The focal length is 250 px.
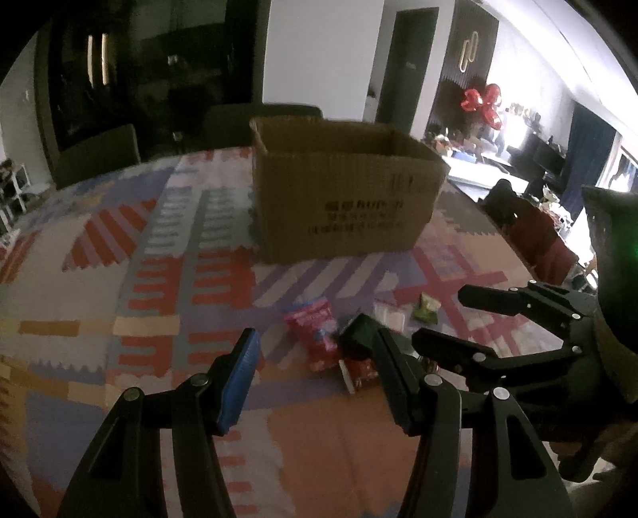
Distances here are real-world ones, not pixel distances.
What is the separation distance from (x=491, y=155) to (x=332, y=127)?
3.254 m

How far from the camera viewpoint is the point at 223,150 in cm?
56.3

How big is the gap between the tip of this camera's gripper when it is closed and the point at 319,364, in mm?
99

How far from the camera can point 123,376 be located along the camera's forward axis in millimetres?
183

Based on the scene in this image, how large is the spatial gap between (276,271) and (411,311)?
0.177 m

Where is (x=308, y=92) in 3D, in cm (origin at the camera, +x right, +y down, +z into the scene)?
(-4.5, -98.0, 108.3)

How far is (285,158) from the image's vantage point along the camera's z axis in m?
0.204

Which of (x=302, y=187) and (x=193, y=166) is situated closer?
(x=302, y=187)

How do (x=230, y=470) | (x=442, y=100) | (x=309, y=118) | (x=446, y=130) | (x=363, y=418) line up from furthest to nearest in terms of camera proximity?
(x=446, y=130), (x=442, y=100), (x=309, y=118), (x=363, y=418), (x=230, y=470)

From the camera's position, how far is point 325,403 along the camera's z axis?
20.6cm

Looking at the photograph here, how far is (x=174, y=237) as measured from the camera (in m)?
0.327

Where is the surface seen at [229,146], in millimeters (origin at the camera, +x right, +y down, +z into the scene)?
(-252, -361, 616)

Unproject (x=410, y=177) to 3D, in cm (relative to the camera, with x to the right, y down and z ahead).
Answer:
(10.9, -10.8, 25.2)

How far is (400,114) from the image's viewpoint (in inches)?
99.57

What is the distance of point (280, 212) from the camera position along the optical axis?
0.249 m

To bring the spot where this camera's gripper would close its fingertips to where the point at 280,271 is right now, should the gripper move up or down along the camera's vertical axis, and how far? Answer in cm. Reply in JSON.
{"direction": "up", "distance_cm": 3.5}

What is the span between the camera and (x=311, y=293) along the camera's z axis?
0.290m

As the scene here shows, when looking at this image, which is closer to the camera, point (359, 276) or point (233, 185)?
point (359, 276)

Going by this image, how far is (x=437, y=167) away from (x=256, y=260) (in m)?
0.257

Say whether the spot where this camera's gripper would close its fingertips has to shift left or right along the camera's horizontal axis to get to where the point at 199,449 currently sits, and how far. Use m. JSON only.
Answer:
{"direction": "left", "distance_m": 0.031}

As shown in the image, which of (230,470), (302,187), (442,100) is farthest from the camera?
(442,100)

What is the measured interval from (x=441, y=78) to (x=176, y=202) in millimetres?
2644

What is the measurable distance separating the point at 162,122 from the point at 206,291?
4.698ft

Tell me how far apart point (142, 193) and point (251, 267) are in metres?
0.343

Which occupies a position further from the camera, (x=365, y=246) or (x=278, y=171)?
(x=365, y=246)

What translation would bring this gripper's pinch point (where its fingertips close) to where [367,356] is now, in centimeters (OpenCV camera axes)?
(4.9, 4.7, 8.9)

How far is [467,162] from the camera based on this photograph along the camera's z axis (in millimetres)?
2008
